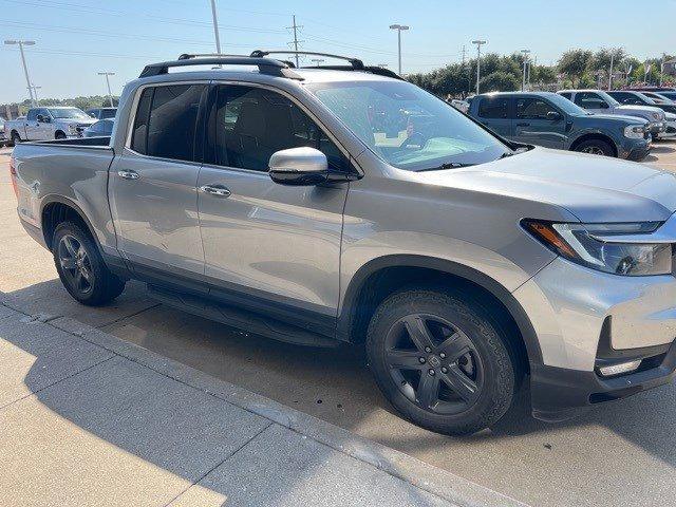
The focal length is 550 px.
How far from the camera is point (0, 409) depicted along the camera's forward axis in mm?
3119

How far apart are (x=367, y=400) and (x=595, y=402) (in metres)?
1.24

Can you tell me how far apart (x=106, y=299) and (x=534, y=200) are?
144 inches

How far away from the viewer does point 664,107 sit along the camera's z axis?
62.8 feet

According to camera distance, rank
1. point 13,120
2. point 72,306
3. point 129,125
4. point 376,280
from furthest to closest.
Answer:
point 13,120, point 72,306, point 129,125, point 376,280

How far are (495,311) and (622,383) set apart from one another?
1.99 ft

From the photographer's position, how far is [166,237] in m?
3.69

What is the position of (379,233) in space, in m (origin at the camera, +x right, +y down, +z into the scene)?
(0.20, -0.09, 2.67)

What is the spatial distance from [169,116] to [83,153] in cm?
99

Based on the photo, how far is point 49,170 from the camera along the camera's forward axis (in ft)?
14.9

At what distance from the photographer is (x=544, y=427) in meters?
2.86

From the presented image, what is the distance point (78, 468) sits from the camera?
102 inches

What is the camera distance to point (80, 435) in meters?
2.82

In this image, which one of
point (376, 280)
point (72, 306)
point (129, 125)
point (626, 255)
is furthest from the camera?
point (72, 306)

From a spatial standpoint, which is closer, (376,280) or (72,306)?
(376,280)

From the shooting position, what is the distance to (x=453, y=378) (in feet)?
8.84

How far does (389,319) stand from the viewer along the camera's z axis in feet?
9.14

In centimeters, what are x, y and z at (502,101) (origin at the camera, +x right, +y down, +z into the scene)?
(352, -325, 1184)

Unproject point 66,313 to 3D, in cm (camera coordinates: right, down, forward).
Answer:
(-228, 50, 464)

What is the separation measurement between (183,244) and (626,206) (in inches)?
101

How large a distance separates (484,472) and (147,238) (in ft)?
8.62

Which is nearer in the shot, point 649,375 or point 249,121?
point 649,375
